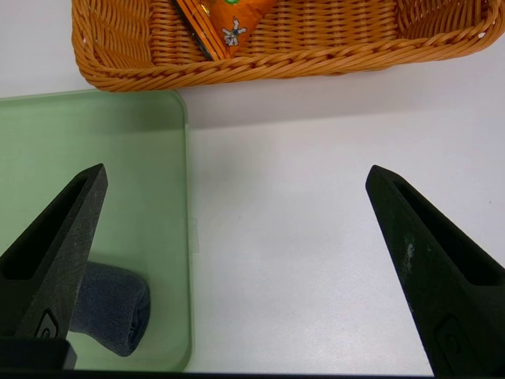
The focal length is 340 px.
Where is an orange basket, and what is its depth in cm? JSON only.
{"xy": [319, 37], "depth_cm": 30.8}
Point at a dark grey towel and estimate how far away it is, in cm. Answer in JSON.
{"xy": [110, 316], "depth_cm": 26.2}
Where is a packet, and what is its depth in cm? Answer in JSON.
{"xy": [222, 20], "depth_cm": 28.4}
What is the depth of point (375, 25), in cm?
30.1
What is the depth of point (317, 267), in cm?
29.3
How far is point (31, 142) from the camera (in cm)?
34.4
